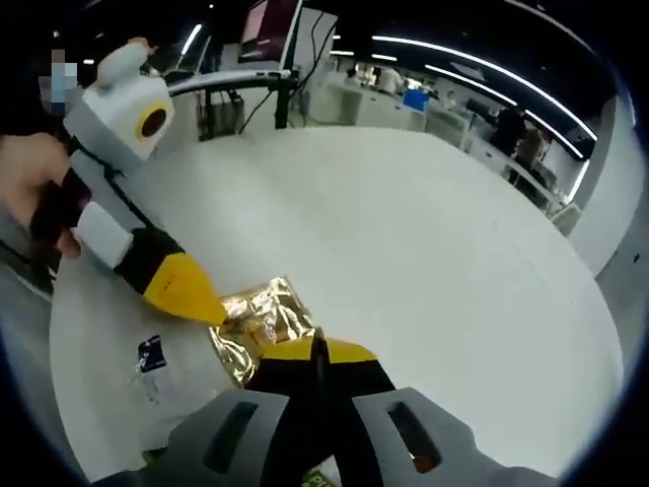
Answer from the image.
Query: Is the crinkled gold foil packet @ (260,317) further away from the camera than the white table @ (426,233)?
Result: No.
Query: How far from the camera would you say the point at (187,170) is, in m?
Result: The depth is 0.254 metres.
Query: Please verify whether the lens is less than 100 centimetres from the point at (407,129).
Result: No.
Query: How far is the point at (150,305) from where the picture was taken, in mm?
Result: About 117 millimetres.
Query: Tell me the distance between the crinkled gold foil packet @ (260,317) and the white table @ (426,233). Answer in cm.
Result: About 19.6 centimetres.
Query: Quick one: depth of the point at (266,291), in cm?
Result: About 14.7 centimetres.
